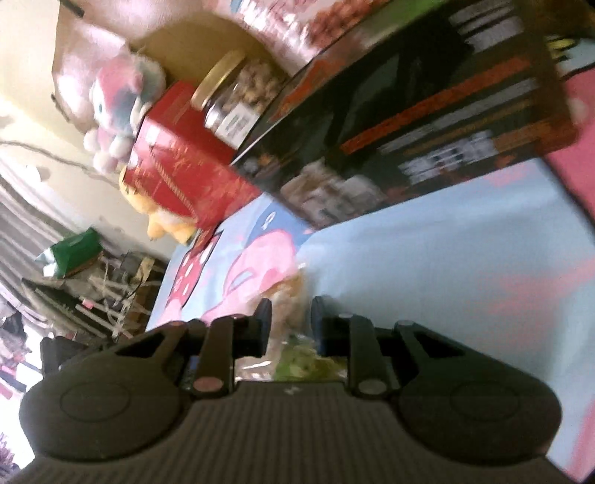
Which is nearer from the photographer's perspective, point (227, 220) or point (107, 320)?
point (227, 220)

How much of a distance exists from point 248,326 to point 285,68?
0.29 meters

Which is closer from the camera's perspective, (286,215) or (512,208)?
(512,208)

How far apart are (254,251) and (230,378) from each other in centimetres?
21.4

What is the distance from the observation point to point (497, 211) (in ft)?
0.30

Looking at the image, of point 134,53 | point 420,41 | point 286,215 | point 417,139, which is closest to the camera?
point 420,41

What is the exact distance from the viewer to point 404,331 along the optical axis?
80 millimetres

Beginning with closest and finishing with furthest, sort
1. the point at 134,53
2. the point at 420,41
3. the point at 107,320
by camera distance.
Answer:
the point at 420,41, the point at 134,53, the point at 107,320

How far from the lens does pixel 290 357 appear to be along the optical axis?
0.13 metres

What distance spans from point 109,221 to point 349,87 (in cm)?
78.7

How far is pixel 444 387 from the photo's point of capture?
0.05 m

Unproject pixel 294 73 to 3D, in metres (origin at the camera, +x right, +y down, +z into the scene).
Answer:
(0.004, -0.187, 0.271)

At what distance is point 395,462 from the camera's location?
3.3 centimetres

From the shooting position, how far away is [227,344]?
0.08m

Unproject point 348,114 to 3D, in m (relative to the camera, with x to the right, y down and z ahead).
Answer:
(0.028, -0.061, 0.123)

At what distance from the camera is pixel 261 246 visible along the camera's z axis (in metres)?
0.26

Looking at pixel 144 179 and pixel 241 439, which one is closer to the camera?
pixel 241 439

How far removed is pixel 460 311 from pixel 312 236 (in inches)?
5.04

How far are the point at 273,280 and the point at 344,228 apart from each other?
0.239ft

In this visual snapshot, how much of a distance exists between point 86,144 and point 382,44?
527 millimetres

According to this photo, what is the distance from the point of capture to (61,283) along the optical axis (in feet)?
2.15

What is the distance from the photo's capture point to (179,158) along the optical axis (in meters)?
0.35

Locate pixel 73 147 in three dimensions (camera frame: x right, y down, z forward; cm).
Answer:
(-64.0, -27.1, 59.6)
